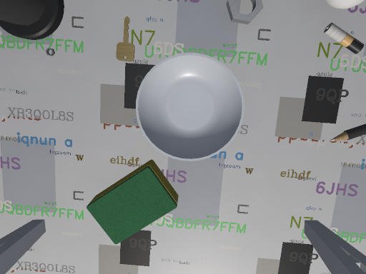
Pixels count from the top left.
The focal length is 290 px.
the bowl at (189, 106) camera range (cm) ... 39.8
depth of the battery at (344, 38) (cm) ... 36.3
the sponge at (134, 202) z distance from camera (cm) ... 39.4
